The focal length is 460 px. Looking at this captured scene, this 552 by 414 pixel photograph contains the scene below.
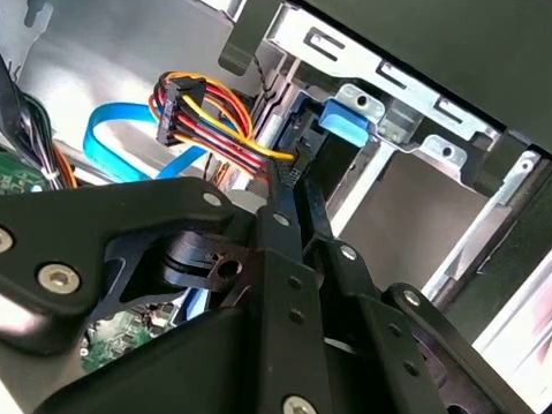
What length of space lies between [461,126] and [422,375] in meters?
0.090

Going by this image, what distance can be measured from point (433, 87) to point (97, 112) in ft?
0.417

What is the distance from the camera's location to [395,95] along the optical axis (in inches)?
5.66

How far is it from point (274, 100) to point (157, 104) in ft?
0.193

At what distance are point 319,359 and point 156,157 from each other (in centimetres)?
26.1

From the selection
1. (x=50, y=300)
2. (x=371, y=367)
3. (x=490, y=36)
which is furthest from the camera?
(x=490, y=36)

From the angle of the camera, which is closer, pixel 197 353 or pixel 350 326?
pixel 197 353

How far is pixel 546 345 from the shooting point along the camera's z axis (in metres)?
0.395

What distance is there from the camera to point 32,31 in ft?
0.745

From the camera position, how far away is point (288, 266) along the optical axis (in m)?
0.099

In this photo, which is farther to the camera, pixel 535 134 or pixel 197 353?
pixel 535 134

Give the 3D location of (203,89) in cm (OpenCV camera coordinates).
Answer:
(-2.8, -4.5, 17.4)

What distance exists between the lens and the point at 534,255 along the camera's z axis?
0.161 m

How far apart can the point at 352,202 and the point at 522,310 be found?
28.9cm

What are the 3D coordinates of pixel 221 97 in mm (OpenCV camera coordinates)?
(-24, -47, 199)

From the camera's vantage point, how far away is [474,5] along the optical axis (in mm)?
132

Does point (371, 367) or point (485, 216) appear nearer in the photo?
point (371, 367)

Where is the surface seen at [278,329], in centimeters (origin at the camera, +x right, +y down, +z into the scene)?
(0.0, 2.1, 7.9)

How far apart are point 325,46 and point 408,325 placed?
83mm

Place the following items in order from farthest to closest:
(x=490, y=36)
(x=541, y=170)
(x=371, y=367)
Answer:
(x=541, y=170)
(x=490, y=36)
(x=371, y=367)

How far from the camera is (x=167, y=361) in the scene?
0.233 feet

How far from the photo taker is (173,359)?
0.236 feet

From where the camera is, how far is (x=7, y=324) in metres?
0.065
